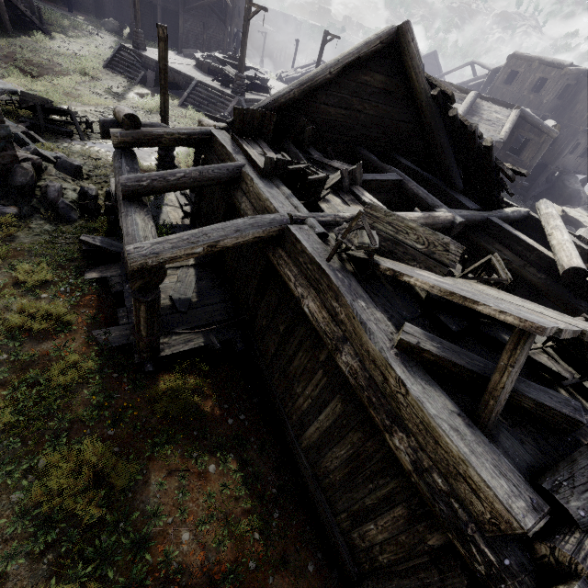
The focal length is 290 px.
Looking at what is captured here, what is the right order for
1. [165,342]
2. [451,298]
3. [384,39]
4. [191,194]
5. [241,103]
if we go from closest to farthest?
[451,298] < [165,342] < [384,39] < [191,194] < [241,103]

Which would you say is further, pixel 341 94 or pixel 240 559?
pixel 341 94

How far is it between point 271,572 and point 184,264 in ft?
21.9

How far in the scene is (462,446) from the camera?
2729 millimetres

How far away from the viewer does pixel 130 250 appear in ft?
13.4

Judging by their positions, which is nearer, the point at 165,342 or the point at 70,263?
the point at 165,342

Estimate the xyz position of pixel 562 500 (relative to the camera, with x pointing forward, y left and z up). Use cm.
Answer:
(245, -224, -172)

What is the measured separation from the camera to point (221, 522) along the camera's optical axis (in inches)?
175

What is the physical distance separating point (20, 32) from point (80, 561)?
3642cm

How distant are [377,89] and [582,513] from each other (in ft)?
34.2

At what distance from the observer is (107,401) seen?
203 inches

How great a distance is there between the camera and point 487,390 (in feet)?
9.48

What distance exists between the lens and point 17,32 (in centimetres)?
2311

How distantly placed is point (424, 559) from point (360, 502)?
0.94 metres

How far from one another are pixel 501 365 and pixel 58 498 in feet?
18.4

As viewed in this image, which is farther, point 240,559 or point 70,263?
point 70,263

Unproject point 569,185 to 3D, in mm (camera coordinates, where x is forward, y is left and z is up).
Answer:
(23781, -22258, 8806)

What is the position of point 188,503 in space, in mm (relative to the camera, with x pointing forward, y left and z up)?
(4508, 1613, -3219)

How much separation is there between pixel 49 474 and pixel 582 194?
34.3m

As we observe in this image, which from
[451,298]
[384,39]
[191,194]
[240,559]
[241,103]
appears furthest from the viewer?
[241,103]

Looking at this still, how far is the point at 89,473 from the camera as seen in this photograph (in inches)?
169

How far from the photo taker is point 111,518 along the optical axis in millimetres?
4055

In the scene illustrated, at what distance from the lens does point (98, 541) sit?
12.6ft
